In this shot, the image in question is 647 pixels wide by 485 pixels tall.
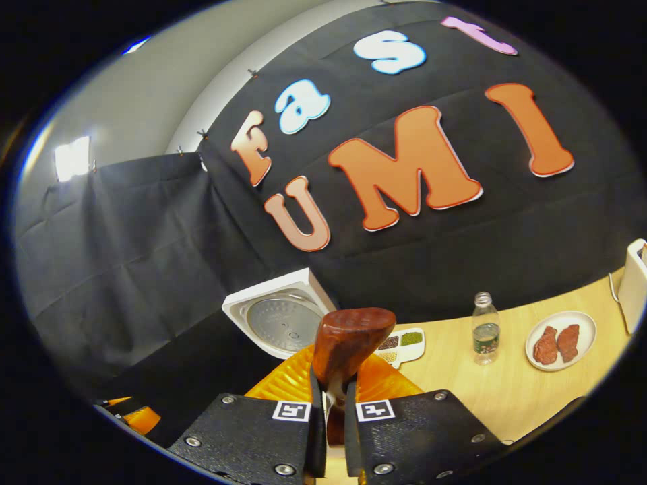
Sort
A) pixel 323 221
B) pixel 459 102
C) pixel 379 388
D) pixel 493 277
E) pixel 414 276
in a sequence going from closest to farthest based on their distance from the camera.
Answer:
pixel 379 388
pixel 459 102
pixel 493 277
pixel 414 276
pixel 323 221

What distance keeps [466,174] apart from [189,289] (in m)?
1.165

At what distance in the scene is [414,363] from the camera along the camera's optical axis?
455 mm

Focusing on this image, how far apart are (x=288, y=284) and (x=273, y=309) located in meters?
0.089

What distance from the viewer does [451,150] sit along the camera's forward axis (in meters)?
0.415

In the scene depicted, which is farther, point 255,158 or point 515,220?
point 255,158

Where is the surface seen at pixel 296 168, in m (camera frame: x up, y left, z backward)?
(0.288, 0.093, -0.705)

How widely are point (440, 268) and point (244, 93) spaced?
1092 mm

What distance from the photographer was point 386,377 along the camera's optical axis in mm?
88

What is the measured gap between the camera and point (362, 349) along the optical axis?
0.079 m

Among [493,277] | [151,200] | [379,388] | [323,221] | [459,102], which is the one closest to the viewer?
[379,388]

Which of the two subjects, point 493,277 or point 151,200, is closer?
point 493,277

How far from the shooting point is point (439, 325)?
1.854ft

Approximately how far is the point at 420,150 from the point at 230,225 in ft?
3.154

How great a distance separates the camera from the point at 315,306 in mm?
367

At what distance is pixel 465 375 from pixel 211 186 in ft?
4.697

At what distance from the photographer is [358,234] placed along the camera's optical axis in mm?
678

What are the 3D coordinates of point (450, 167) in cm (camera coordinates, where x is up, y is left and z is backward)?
(21.1, -30.8, -43.5)

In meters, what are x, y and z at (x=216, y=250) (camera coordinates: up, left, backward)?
(-0.041, 0.527, -0.971)

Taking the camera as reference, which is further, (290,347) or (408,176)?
(408,176)

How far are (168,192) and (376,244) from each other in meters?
1.058

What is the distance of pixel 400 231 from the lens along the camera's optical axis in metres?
0.591

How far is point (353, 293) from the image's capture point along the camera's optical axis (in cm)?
79.3
